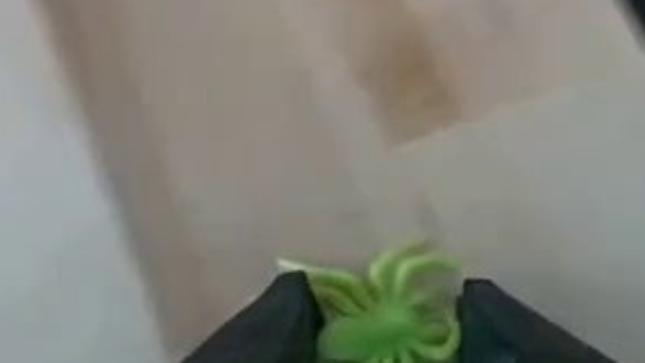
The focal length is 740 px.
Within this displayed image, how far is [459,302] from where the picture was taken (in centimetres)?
10.0

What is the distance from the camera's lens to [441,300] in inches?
4.36

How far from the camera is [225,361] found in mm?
76

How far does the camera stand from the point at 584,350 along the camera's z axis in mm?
81

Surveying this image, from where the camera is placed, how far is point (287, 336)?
8.5 centimetres

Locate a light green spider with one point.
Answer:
(375, 330)
